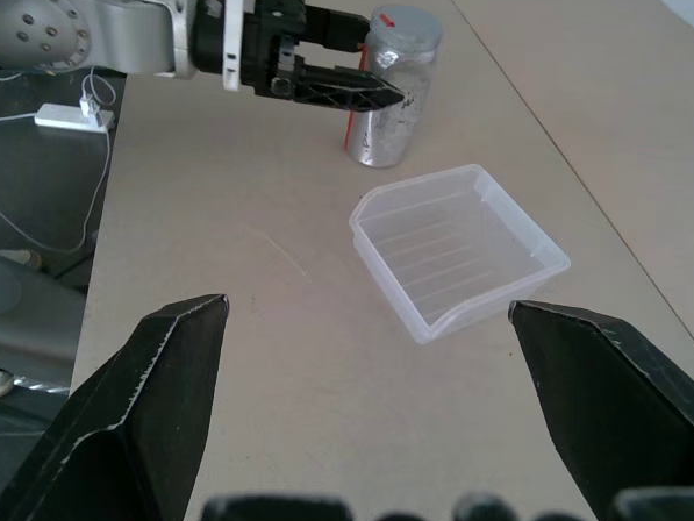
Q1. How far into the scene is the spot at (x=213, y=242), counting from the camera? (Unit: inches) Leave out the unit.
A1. 12

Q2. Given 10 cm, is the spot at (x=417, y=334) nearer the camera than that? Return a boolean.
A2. False

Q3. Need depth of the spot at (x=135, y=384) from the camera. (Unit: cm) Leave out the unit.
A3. 6

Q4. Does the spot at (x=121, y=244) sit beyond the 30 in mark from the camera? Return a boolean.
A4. False

